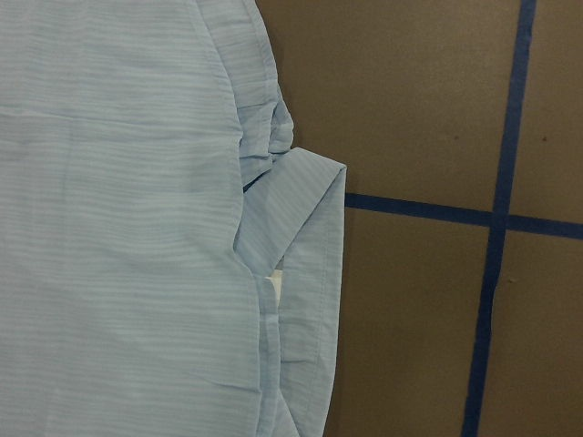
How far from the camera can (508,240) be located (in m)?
0.270

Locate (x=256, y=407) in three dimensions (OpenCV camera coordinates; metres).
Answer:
(-0.024, 0.128, 0.283)

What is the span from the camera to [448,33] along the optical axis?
0.942 ft

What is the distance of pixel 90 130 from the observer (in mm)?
313

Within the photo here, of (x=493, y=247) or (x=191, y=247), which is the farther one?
(x=191, y=247)

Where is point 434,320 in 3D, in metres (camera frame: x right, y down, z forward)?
(0.091, 0.067, 0.272)

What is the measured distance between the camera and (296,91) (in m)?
0.296

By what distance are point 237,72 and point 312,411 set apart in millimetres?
239

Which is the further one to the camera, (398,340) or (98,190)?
(98,190)

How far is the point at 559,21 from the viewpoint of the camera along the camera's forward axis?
0.906 ft

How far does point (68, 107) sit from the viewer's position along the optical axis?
0.318m

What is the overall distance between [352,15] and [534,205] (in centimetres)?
17.7

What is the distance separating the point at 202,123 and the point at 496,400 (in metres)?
0.267

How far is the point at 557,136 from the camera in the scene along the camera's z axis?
270mm

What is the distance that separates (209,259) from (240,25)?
0.170m

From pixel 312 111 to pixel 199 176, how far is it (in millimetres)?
91

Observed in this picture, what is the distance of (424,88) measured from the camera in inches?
11.26

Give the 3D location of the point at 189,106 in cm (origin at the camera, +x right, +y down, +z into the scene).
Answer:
(-7.4, -8.0, 30.4)

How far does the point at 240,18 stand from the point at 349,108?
105 millimetres

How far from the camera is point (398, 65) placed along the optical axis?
29.0 cm
